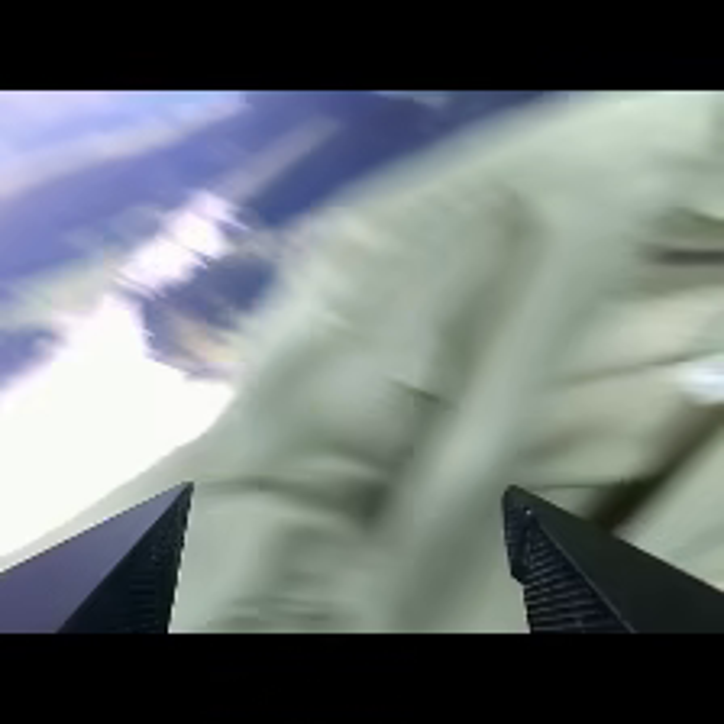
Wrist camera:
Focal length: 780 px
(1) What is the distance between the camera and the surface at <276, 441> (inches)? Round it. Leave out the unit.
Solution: 19
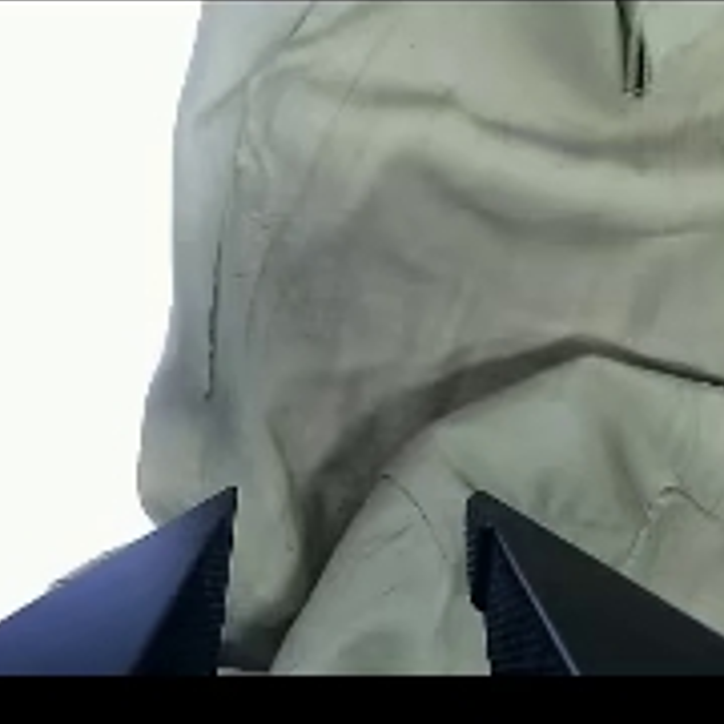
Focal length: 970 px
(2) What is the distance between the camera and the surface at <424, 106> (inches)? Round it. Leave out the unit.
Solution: 11
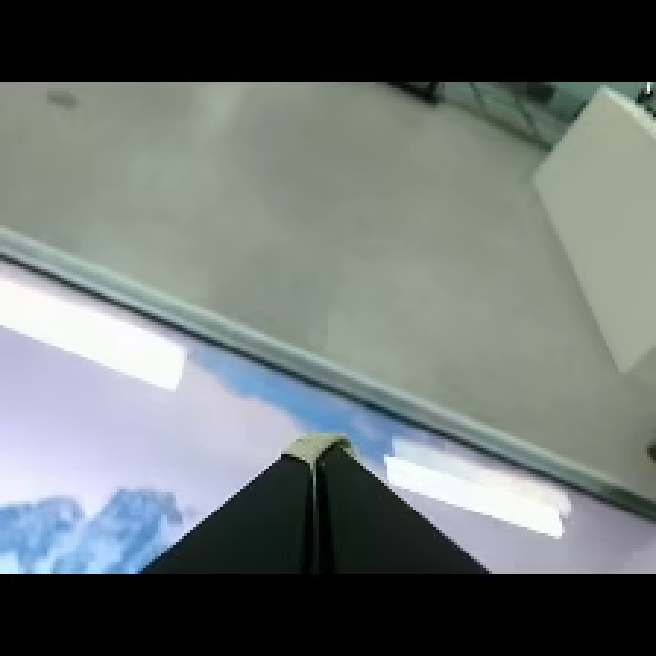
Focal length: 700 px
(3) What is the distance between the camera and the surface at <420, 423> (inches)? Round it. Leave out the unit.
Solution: 43
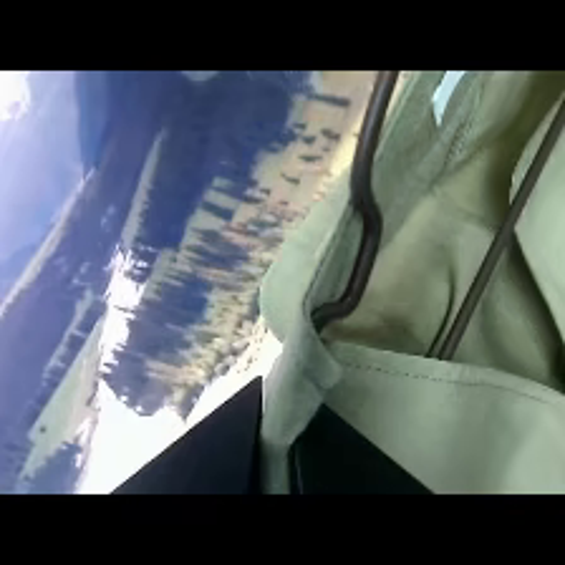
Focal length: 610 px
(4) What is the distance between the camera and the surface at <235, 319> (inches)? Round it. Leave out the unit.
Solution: 17
